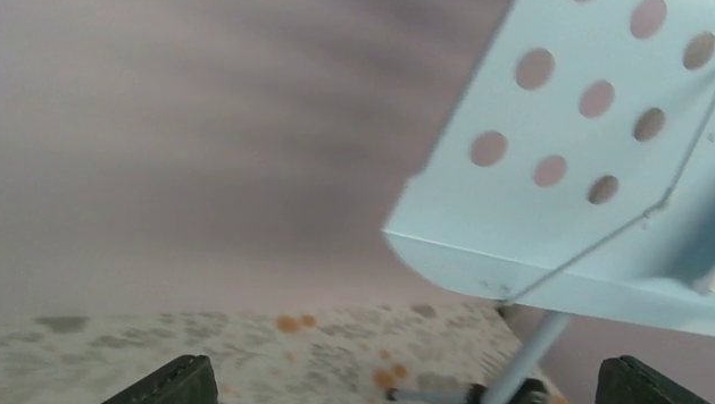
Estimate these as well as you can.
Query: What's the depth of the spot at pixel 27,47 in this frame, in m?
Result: 0.490 metres
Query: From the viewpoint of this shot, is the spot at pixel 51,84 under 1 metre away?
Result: yes
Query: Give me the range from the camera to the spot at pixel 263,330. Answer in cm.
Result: 78.8 centimetres
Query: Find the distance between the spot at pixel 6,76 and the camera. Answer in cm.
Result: 49.8 centimetres
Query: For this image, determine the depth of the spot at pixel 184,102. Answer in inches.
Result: 22.7 inches
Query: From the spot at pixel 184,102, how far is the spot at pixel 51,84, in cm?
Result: 12.5 centimetres
